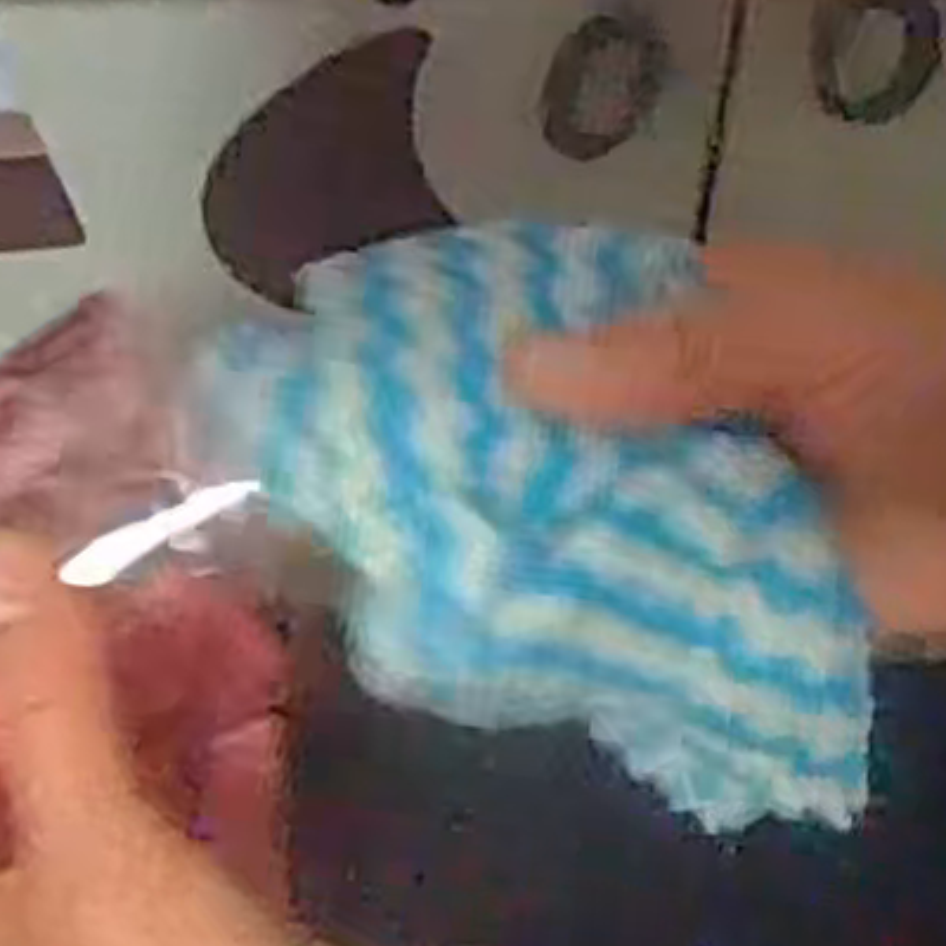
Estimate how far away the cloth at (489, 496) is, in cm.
33.0
